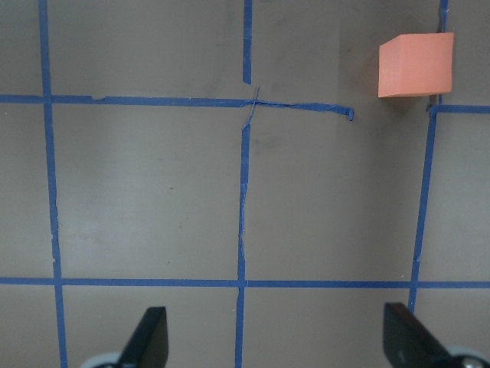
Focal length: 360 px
Q: Camera view: the orange block at (416, 61) left or right of the gripper? Answer in JSON.
A: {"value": "right"}
Q: Distance from the jaw tips to the orange block at (416, 61) along the approach axis? [cm] Answer in JSON.
A: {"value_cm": 23.9}
